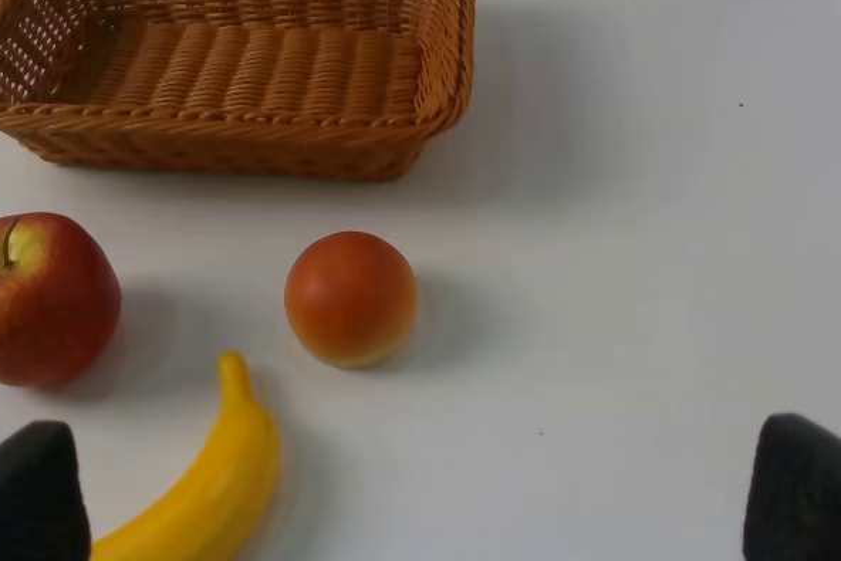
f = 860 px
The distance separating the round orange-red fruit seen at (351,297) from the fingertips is 0.283 m.
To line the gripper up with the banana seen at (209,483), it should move 0.070 m left and 0.162 m down.
